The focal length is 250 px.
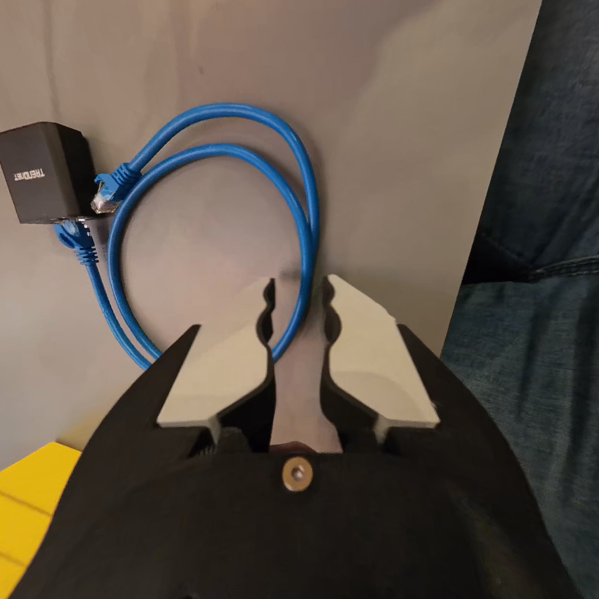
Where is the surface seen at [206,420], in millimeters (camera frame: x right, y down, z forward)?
(-23, 30, 62)

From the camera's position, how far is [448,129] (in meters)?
0.114

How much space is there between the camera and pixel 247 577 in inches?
1.48

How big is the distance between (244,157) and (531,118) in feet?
0.541

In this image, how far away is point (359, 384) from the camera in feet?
0.232

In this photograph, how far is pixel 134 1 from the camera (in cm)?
13.1

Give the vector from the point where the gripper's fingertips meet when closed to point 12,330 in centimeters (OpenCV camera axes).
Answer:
(-25.5, 3.8, 8.0)

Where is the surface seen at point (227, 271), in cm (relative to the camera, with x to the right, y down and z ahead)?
(-4.6, -1.8, 15.9)

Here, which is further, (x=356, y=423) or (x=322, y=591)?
(x=356, y=423)

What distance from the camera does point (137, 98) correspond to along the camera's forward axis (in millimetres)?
144

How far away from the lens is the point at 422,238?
128 millimetres

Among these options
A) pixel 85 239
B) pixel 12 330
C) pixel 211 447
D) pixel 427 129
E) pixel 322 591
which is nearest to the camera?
pixel 322 591

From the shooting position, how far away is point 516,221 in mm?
171

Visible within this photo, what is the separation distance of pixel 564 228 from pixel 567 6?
0.113 m

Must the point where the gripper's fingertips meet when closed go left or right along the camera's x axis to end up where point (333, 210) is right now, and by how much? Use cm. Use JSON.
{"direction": "right", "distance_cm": 1.8}

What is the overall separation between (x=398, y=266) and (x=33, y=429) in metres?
0.375

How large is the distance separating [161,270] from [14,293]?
151 millimetres

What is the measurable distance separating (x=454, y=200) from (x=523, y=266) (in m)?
0.121

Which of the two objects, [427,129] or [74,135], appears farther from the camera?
[74,135]

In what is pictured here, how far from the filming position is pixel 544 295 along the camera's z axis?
16.8 centimetres

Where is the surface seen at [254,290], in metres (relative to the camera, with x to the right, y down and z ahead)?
(-0.020, -0.004, 0.112)

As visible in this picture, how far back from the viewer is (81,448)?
0.243 m

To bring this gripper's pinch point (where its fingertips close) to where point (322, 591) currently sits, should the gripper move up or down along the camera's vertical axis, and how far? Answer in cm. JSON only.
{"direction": "down", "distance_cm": 5.3}

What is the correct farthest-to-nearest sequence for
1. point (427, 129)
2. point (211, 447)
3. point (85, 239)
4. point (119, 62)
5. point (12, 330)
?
1. point (12, 330)
2. point (85, 239)
3. point (119, 62)
4. point (427, 129)
5. point (211, 447)

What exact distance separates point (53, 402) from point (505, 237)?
40.9 centimetres

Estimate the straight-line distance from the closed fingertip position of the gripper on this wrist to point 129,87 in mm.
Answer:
147
